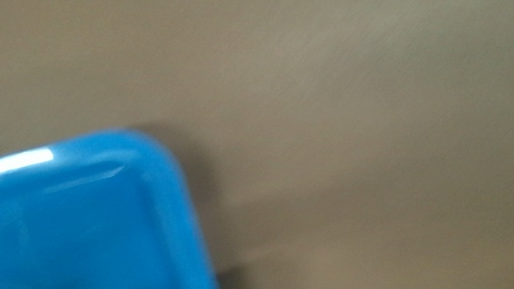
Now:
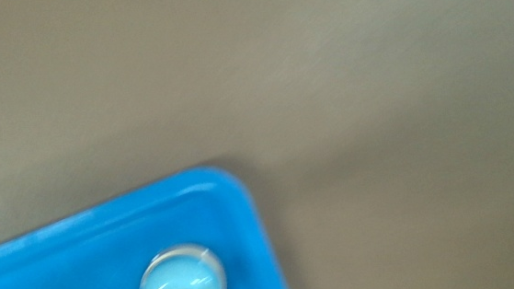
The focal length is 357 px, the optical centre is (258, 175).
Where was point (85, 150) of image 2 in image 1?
out of view
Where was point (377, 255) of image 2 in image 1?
[343, 269]
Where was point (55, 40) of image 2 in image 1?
out of view
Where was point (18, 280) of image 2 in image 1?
out of view
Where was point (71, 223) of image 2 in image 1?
out of view
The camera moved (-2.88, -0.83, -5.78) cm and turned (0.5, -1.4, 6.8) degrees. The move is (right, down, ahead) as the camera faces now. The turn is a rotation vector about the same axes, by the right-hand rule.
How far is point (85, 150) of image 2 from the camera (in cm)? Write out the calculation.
Same point in image 1: out of view, so can't triangulate
Depth ≈ 26.7 cm
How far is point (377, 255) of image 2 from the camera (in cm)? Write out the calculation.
Same point in image 1: (343, 269)
Lens distortion: small
Corrected for the turn = (343, 269) rotated by (-0.5, 1.4, -6.8) degrees = (363, 262)
Shift in x = 363 - 377 = -14 px
Pixels from centre = 363 - 258 = 105 px
Depth = (focal length · move right - pixels from centre · move ahead) / shift = (357 · (-2.88) - 105 · (-5.78)) / (-14) = (-1028.16 - (-606.9)) / (-14) = -421.26 / (-14) = 30.1 cm
